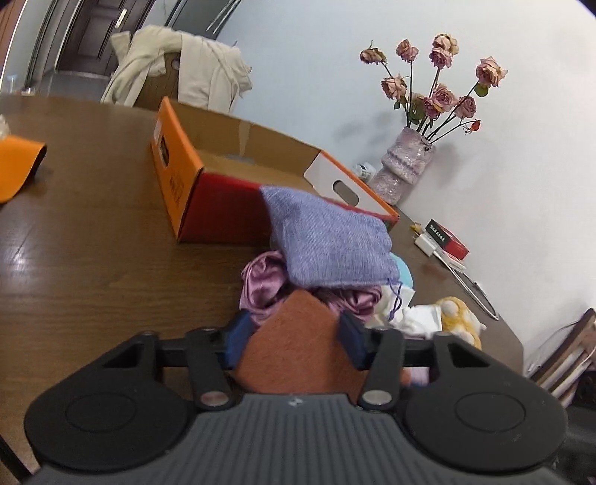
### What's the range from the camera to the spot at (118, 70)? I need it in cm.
66.0

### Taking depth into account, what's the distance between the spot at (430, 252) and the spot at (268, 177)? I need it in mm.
421

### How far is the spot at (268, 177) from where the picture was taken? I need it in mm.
453

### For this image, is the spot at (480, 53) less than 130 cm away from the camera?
Yes

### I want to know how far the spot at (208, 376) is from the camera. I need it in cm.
7.0

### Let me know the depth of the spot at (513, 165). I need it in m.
0.612

